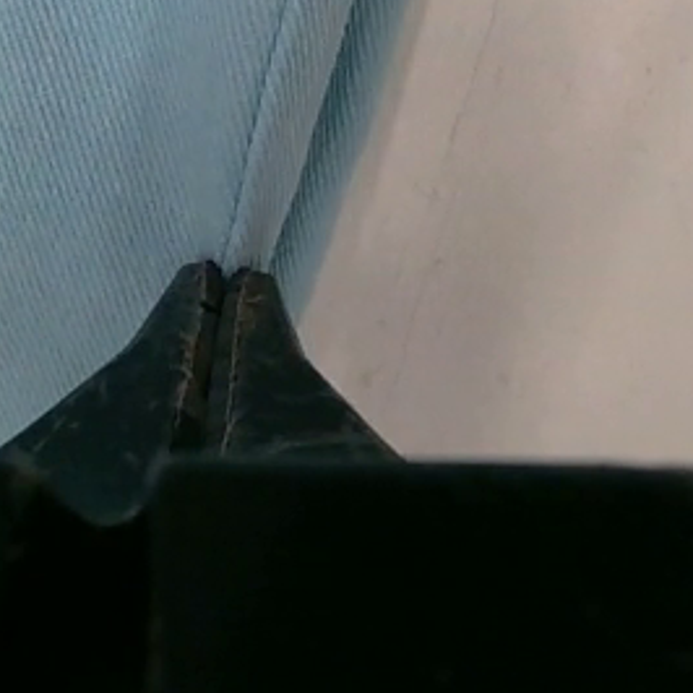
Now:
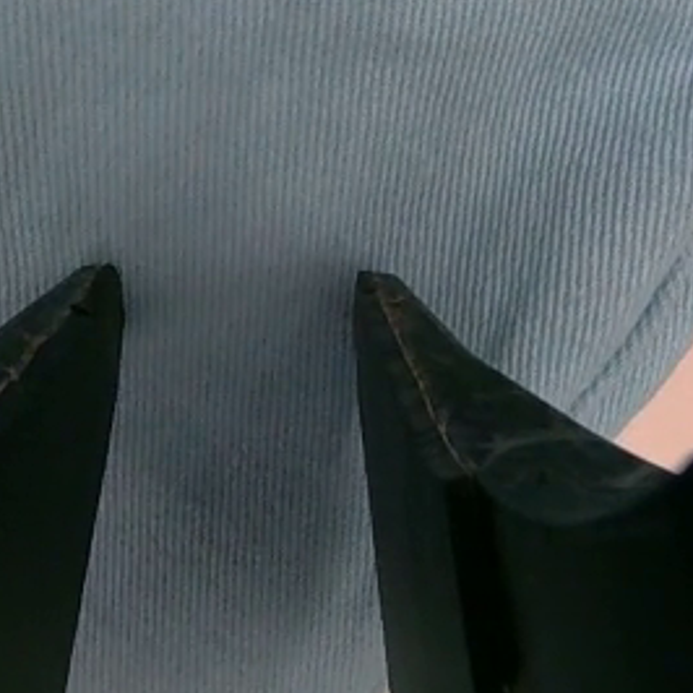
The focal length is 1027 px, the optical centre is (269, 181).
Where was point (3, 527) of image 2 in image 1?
on the gripper
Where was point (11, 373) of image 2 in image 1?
on the gripper
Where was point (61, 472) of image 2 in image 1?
on the gripper
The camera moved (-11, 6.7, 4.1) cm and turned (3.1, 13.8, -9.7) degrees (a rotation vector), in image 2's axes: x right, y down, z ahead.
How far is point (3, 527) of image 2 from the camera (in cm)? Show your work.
Same point in image 1: it moves with the camera, so can't triangulate
Estimated depth ≈ 8.5 cm
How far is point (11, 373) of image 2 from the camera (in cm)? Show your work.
Same point in image 1: it moves with the camera, so can't triangulate
Estimated depth ≈ 10.0 cm
